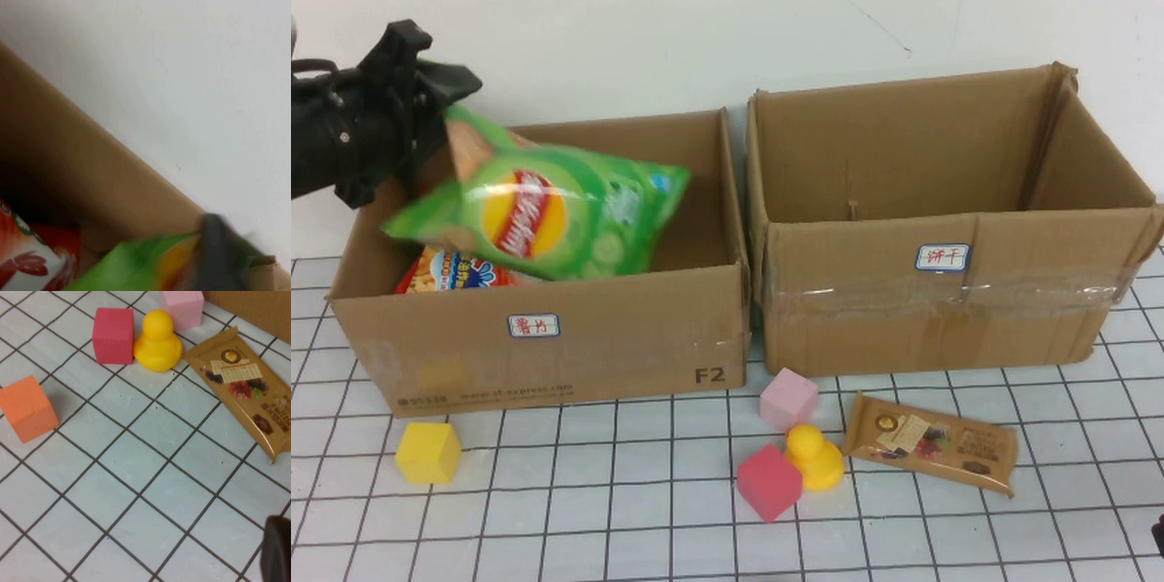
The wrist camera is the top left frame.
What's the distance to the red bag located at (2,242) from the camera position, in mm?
185 millimetres.
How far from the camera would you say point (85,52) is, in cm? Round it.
19 centimetres.
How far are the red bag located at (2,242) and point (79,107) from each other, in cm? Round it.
9 centimetres.
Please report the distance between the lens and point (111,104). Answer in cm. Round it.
22 centimetres.
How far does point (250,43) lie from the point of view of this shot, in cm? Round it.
18 centimetres.
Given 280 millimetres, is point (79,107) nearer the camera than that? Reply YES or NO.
YES.
